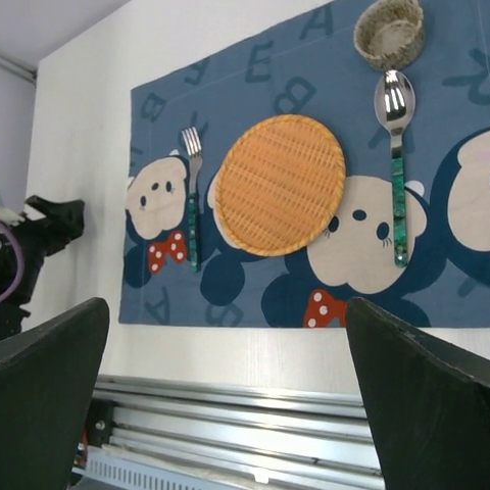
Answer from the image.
For the fingertips, which is closer: the speckled cup or the spoon handle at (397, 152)? Answer: the spoon handle
